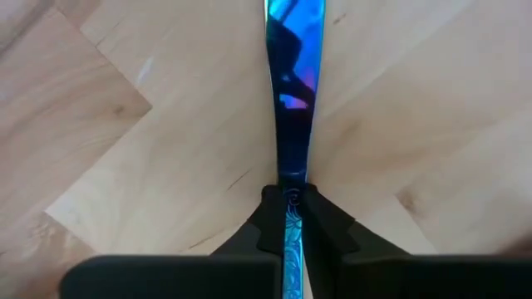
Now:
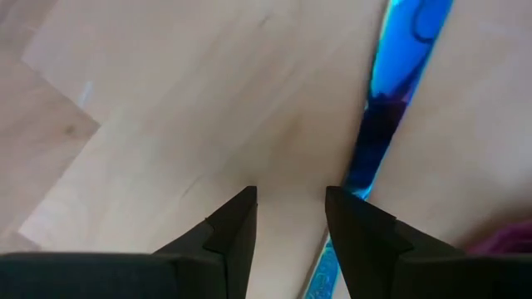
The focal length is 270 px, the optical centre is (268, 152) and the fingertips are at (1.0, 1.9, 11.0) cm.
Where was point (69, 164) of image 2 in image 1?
[112, 144]
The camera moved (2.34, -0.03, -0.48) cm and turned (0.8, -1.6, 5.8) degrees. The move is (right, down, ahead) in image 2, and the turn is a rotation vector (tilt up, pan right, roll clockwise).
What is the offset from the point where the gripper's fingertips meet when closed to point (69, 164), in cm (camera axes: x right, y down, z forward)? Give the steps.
Same point in image 1: (112, 144)
Lens distortion: small
With the camera's turn undone = (112, 144) rotated by (-0.8, 1.6, -5.8) degrees = (122, 163)
Shift in x = 122 − 69 = 53 px
Pixels from centre = 122 − 268 = -146 px
Depth = (focal length × move right − pixels from centre × move ahead) / shift = (270 × 2.34 − (-146) × (-0.48)) / 53 = (631.8 − 70.08) / 53 = 561.72 / 53 = 10.6 cm
Right of the camera = (x − centre x) × depth / focal length = (69 − 268) × 10.6 / 270 = -7.8 cm
Down from the camera = (y − centre y) × depth / focal length = (164 − 152) × 10.6 / 270 = 0.5 cm
Offset = (right, down, depth) − fingertips = (-7.8, 0.5, 10.6) − (1.0, 1.9, 11.0) = (-8.8, -1.4, -0.4) cm
Is that point where the fingertips would close? no
